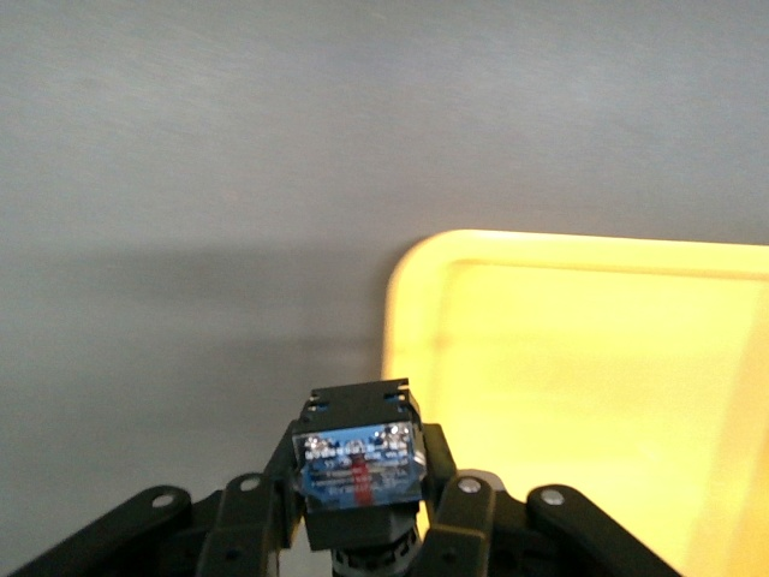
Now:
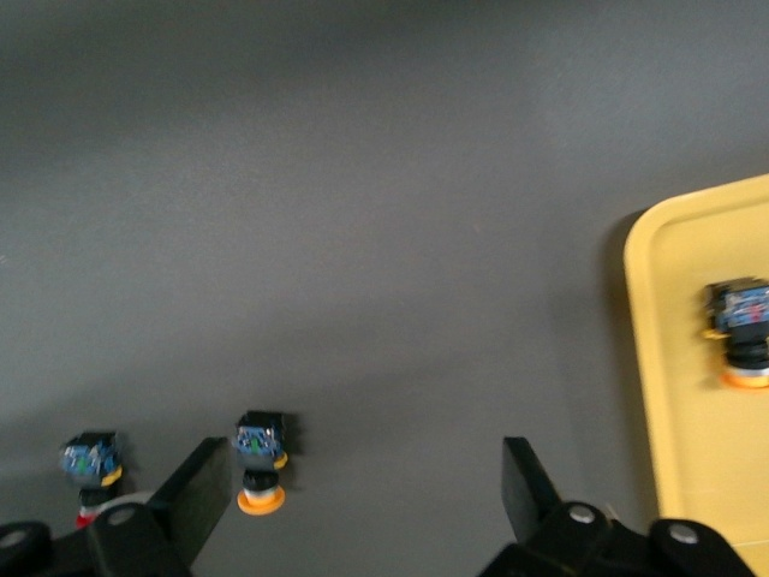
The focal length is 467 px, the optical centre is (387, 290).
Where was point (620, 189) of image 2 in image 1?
[419, 204]
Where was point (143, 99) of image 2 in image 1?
out of view
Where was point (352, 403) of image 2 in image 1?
[23, 381]
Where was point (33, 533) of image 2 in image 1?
on the gripper
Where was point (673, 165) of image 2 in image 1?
[491, 194]
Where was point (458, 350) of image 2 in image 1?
[174, 350]
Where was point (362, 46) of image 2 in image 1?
out of view
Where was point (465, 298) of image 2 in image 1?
[195, 287]
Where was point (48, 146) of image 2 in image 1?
out of view
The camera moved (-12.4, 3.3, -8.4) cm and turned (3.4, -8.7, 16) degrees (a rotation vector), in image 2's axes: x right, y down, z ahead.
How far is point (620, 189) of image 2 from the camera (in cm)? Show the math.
In image 1: (419, 204)
Lens distortion: small
Without the rotation = (419, 204) rotated by (-3.4, 8.7, -16) degrees = (468, 215)
Disparity in x = 468 − 620 = -152 px
Pixels from centre = 468 − 387 = 81 px
Depth = (focal length × move right − pixels from centre × move ahead) ÷ disparity = (467 × (-12.4) − 81 × (-8.4)) ÷ (-152) = (-5790.8 − (-680.4)) ÷ (-152) = -5110.4 ÷ (-152) = 33.6 cm
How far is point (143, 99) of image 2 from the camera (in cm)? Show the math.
In image 1: out of view, so can't triangulate
Depth by eye ≈ 34.5 cm
